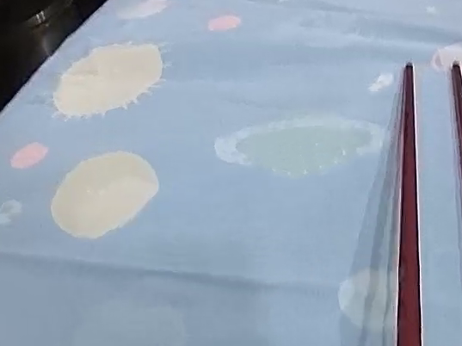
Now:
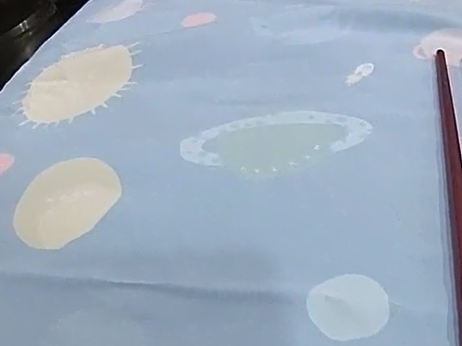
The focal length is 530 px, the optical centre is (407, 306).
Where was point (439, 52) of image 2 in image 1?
[454, 64]
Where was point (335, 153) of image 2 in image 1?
[359, 157]
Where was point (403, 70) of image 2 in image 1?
[422, 80]
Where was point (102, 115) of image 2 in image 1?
[134, 111]
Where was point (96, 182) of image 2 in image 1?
[133, 175]
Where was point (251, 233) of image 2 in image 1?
[284, 229]
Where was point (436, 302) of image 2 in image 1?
[453, 297]
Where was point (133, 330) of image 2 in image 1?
[174, 316]
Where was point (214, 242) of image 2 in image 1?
[249, 236]
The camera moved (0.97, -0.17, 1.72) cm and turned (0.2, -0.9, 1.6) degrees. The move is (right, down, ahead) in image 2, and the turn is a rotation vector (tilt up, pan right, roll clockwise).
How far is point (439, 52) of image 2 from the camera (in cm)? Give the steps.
Match in image 1: (454, 64)
Lens distortion: too large to triangulate
Estimated depth ≈ 24.3 cm
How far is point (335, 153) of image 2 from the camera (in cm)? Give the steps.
Match in image 1: (359, 157)
Lens distortion: too large to triangulate
Estimated depth ≈ 19.6 cm
